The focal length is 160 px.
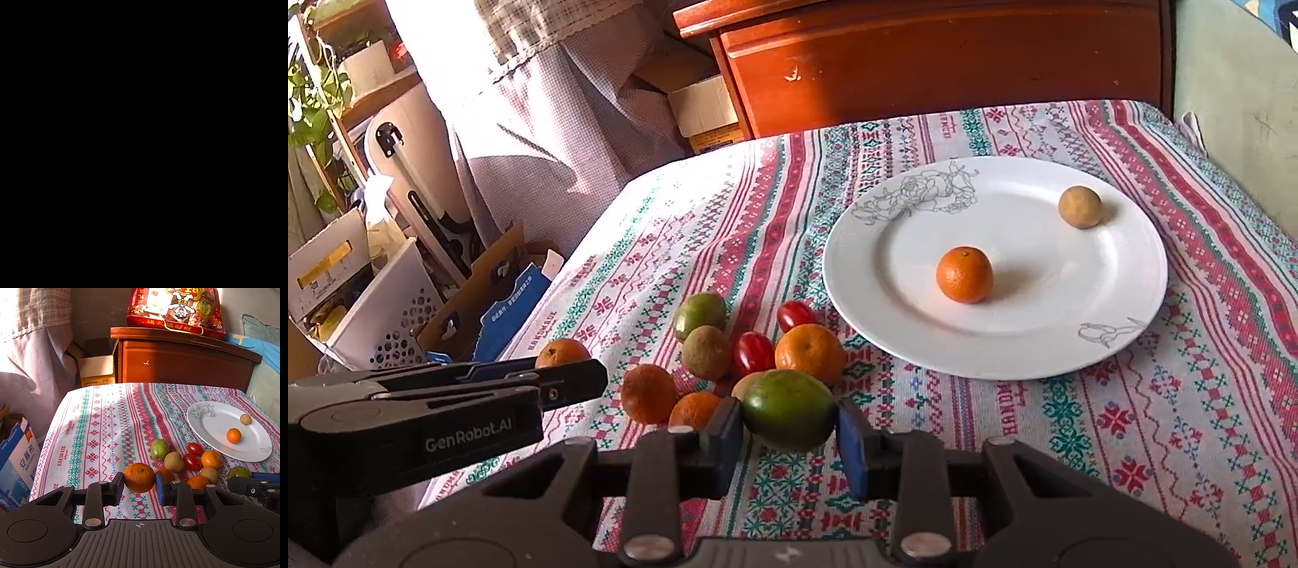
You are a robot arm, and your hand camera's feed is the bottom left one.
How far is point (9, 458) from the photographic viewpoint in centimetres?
31.9

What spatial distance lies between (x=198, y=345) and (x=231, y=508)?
0.44 m

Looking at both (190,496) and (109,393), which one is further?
(109,393)

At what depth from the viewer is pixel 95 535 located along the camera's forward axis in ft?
0.16

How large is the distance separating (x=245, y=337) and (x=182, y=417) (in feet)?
1.63

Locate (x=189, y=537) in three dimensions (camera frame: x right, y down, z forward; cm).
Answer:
(1.9, 4.1, 4.7)

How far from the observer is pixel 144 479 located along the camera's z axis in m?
0.14

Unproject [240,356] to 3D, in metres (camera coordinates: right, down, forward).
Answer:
(0.320, -0.234, 0.406)

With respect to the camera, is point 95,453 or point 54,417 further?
point 54,417

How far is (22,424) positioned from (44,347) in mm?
239

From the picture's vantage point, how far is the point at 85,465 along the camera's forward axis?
0.21m

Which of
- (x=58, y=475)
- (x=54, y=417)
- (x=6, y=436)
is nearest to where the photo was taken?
(x=58, y=475)

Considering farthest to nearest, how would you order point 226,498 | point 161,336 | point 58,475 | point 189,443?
point 161,336, point 189,443, point 58,475, point 226,498

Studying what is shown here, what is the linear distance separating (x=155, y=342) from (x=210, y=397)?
214mm

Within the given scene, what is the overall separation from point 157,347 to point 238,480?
1.210 ft

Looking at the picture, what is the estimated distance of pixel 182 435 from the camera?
0.930 feet

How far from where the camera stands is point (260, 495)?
0.11 m

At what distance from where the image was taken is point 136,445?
0.26 metres

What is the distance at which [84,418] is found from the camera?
1.013 ft

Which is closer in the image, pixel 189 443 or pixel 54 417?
pixel 189 443

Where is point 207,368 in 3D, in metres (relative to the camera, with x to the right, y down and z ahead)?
(0.203, -0.182, 0.431)

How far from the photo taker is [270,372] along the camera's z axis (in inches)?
14.54

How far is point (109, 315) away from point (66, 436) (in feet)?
2.25
